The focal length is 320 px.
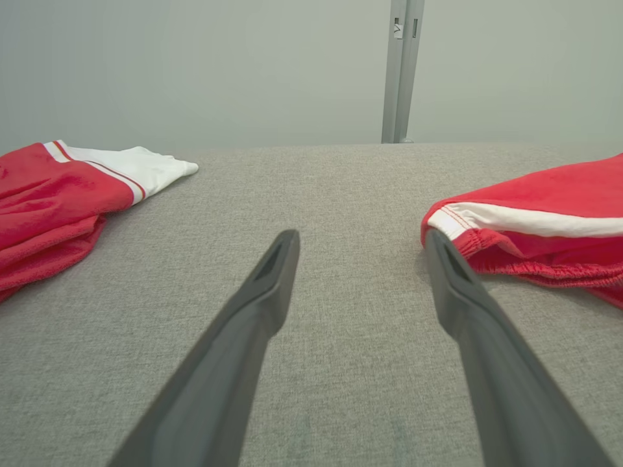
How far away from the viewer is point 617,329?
18.1cm

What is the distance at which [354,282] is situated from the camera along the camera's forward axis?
0.225 m

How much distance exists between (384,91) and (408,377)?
0.666 meters

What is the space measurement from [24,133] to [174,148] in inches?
12.05

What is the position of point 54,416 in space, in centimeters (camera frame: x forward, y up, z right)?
(17.8, -9.5, -13.4)

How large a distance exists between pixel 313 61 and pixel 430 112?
11.91 inches

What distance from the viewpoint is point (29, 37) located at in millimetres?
619

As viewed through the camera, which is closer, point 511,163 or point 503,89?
point 511,163

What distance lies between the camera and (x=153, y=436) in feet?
0.181

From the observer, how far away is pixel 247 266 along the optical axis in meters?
0.245

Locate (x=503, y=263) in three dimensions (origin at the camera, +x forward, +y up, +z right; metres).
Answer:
(0.208, -0.021, 0.135)

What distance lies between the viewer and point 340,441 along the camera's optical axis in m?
0.158

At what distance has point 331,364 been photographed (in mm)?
185

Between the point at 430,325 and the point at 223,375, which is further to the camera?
the point at 430,325

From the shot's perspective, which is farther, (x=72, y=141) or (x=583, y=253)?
(x=72, y=141)

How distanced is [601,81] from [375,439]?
100.0 cm

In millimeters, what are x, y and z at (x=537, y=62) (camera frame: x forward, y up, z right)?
(662, 403, 527)

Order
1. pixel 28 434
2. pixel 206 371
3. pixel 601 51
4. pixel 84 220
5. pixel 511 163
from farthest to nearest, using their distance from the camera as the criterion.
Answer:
pixel 601 51 → pixel 511 163 → pixel 84 220 → pixel 28 434 → pixel 206 371

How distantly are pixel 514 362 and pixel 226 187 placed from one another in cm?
31.9

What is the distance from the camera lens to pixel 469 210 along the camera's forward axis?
19.6cm

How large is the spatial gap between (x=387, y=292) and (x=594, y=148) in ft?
1.482

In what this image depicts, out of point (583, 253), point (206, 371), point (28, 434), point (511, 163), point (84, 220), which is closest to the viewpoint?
point (206, 371)

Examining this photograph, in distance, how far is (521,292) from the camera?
0.678ft
